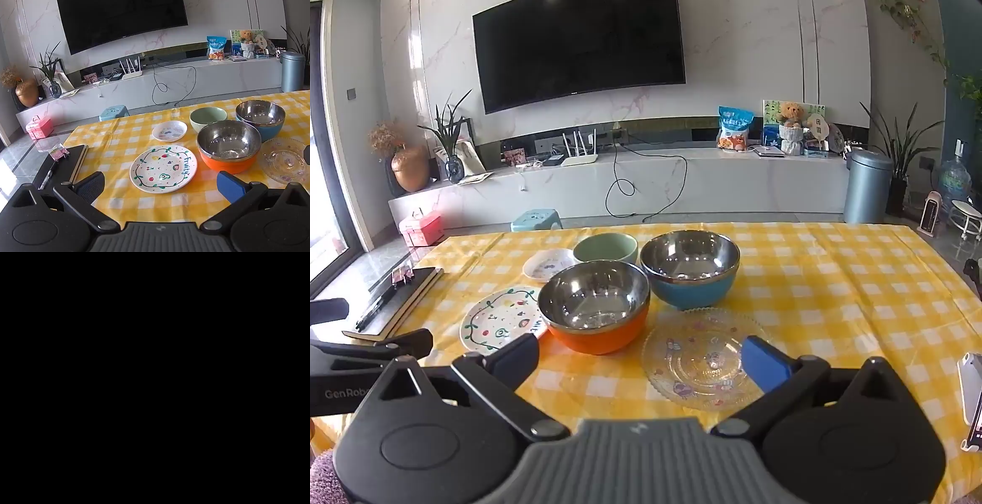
Out of the orange steel-lined bowl located at (229, 147) and the point at (261, 179), the one further from the camera is the orange steel-lined bowl located at (229, 147).
When the point at (26, 135) and the bin located at (292, 72) are compared by camera distance, the farther is the point at (26, 135).
Relative to the camera, the yellow checked tablecloth located at (123, 137) sits at a depth of 57 centimeters.
In camera coordinates, the blue steel-lined bowl located at (260, 118) has a depth of 42 centimeters.
Along the camera's viewing axis, the blue stool located at (114, 112) is 147 centimeters out.
In this image, the depth of the point at (12, 162) is roughly 151 centimeters.
The range from the camera to the small white saucer located at (170, 131) is 54 centimeters.
